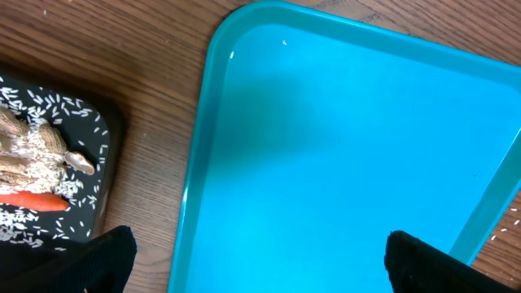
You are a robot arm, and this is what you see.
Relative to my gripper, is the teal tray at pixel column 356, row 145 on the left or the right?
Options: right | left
right

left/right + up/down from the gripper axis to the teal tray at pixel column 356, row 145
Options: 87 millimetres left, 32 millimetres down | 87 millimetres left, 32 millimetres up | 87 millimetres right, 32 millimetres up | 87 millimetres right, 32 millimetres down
87 millimetres right, 32 millimetres down

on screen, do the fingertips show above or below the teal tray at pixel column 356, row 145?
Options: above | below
below

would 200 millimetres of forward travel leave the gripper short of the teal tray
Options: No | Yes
No

